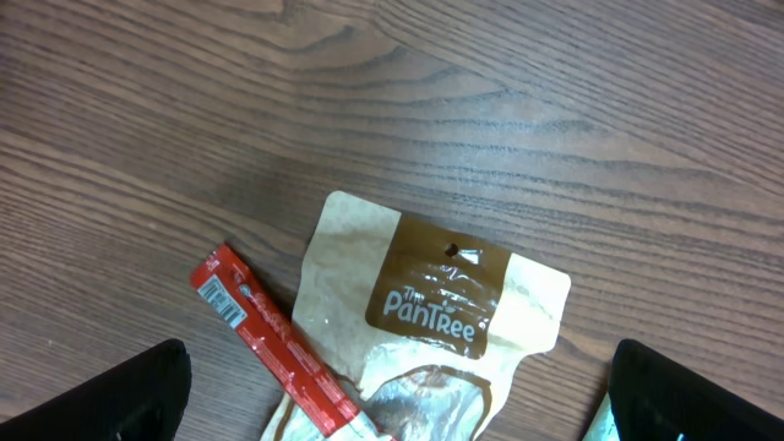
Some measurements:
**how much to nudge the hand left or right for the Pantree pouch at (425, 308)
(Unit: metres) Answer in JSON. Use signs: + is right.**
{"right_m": 0.018}

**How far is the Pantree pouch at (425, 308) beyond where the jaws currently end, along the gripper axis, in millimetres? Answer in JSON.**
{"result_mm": 106}

